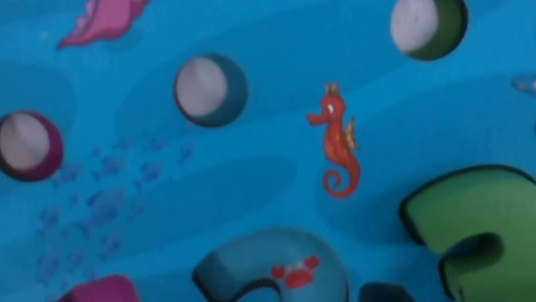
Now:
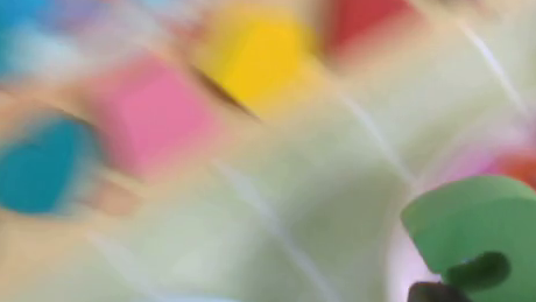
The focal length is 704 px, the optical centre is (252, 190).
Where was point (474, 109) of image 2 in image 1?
out of view
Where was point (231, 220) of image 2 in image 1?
out of view
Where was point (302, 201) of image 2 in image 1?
out of view
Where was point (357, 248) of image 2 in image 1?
out of view
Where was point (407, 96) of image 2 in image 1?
out of view
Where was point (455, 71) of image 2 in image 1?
out of view
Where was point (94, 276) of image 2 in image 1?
out of view
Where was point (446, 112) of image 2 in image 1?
out of view
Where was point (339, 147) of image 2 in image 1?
out of view
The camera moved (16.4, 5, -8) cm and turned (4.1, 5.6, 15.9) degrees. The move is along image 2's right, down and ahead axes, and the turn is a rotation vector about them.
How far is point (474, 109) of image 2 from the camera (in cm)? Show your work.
In image 1: out of view, so can't triangulate
Estimated depth ≈ 23.6 cm
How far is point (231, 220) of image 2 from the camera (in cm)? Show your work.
In image 1: out of view, so can't triangulate
Estimated depth ≈ 23.0 cm
